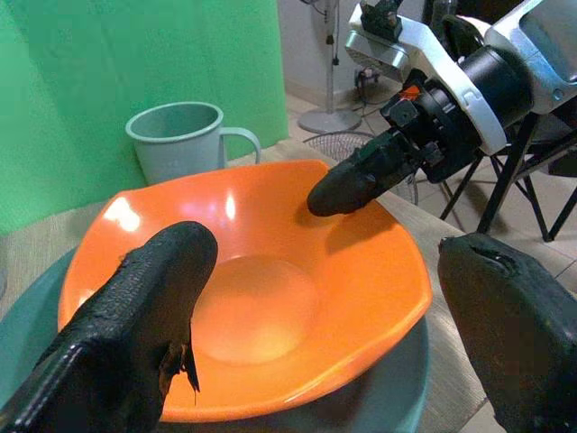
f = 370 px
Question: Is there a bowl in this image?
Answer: Yes

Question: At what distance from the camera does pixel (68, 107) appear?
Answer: Approximately 321 mm.

